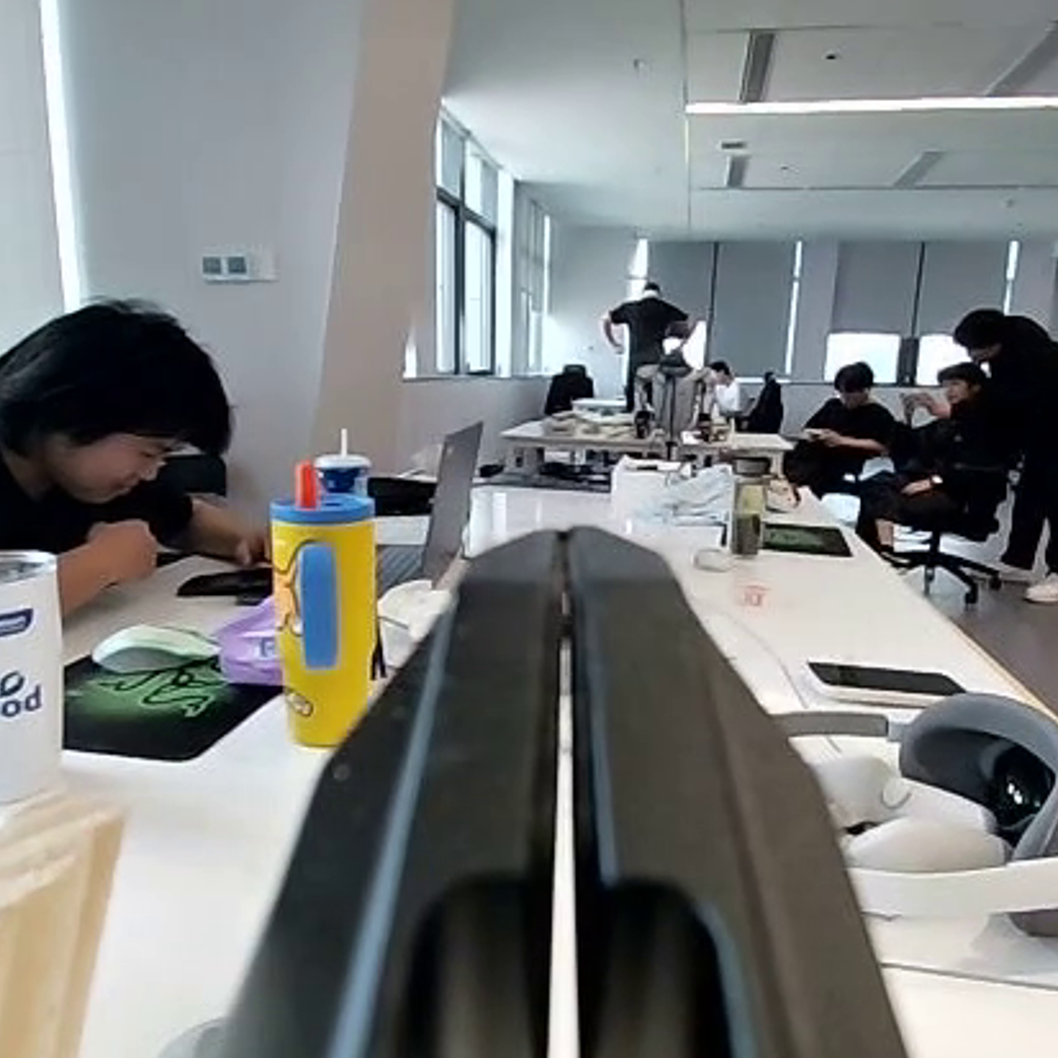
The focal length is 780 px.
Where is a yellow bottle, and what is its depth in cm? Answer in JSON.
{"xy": [322, 543], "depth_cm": 61.3}
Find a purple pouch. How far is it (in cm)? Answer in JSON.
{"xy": [250, 656], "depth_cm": 76.2}
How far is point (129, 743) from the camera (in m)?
0.65
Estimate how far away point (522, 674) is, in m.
0.07
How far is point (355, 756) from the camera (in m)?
0.06
